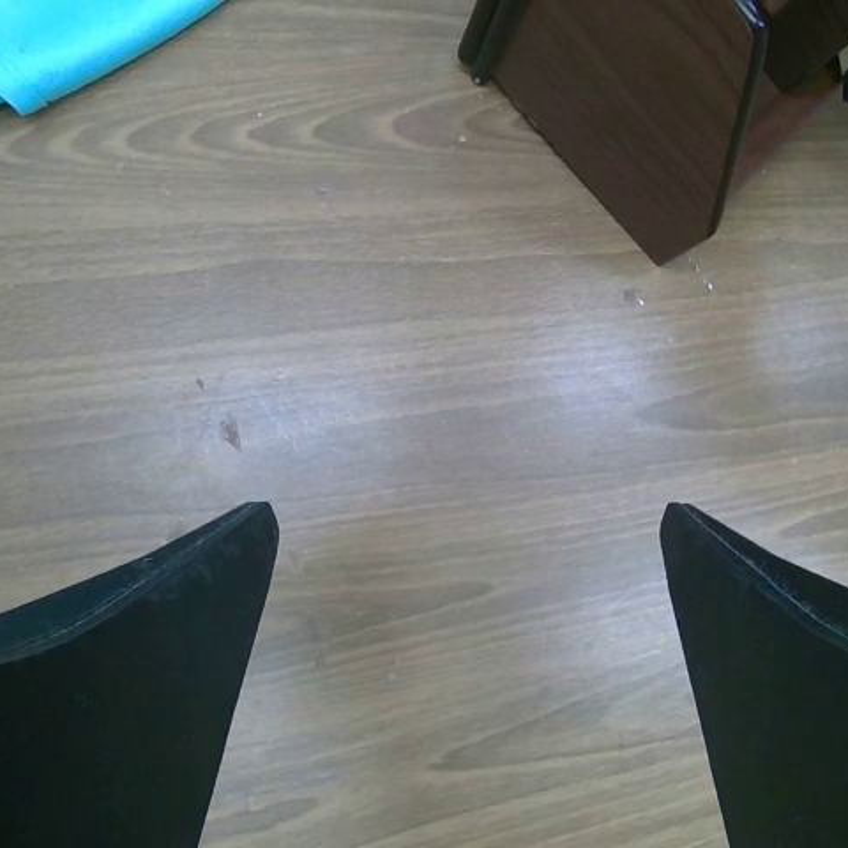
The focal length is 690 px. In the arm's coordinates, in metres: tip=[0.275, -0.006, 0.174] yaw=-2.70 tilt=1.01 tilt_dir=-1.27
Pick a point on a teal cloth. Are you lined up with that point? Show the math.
Teal cloth: at (22, 53)
Spot straight below the gripper: (405, 516)
Error right in the image ~ -0.153 m
Error up in the image ~ 0.181 m
Image right, in the arm's axes = (cos(yaw), sin(yaw)) = (cos(-2.70), sin(-2.70)) = (-0.904, -0.427)
Image up, in the arm's axes = (-sin(yaw), cos(yaw)) = (0.427, -0.904)
Move = error right * image right + error up * image up = -0.153 * (-0.904, -0.427) + 0.181 * (0.427, -0.904) = (0.216, -0.098) m
Goal = tip + move = (0.275, -0.006) + (0.216, -0.098) = (0.491, -0.104) m
Distance to move = sqrt(0.216**2 + (-0.098)**2) = 0.237 m
Lined up (within 0.02 m)? 0.237 >= 0.02, so no
